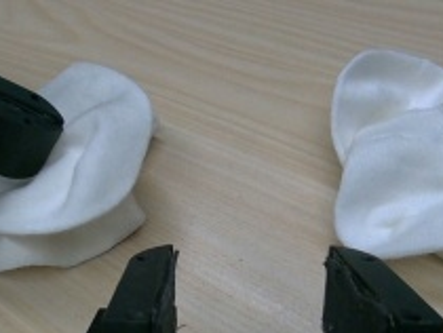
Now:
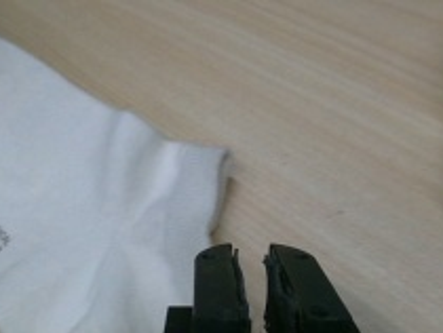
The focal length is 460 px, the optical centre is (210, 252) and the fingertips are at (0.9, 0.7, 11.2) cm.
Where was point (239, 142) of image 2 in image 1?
[152, 208]
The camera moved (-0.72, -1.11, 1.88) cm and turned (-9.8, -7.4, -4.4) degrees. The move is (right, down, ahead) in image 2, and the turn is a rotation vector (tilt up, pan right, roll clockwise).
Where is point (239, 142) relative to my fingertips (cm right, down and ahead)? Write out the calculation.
Match in image 1: (152, 208)
Lens distortion: small
Without the rotation = (152, 208) rotated by (9.8, 7.4, 4.4) degrees = (218, 125)
Parallax in x = 218 − 239 = -21 px
Pixels from centre = 218 − 210 = 8 px
Depth = (focal length × move right − pixels from centre × move ahead) ÷ parallax = (460 × (-0.72) − 8 × 1.88) ÷ (-21) = (-331.2 − 15.04) ÷ (-21) = -346.24 ÷ (-21) = 16.5 cm
Right of the camera = (x − centre x) × depth ÷ focal length = (239 − 210) × 16.5 ÷ 460 = 1.0 cm
Down from the camera = (y − centre y) × depth ÷ focal length = (142 − 252) × 16.5 ÷ 460 = -3.9 cm
Offset = (right, down, depth) − fingertips = (1.0, -3.9, 16.5) − (0.9, 0.7, 11.2) = (0.1, -4.6, 5.3) cm
Between the fingers? no
